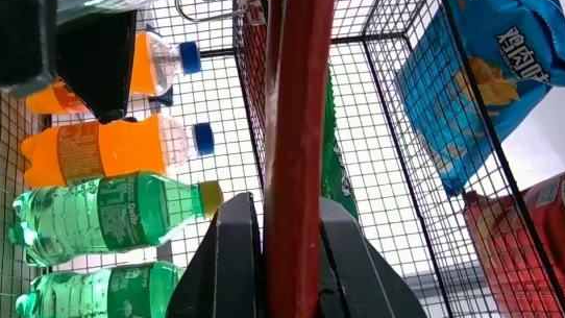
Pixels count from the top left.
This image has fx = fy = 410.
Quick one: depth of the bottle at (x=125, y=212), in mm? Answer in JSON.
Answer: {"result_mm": 312}
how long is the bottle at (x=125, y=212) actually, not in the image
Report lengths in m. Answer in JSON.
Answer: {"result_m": 0.171}
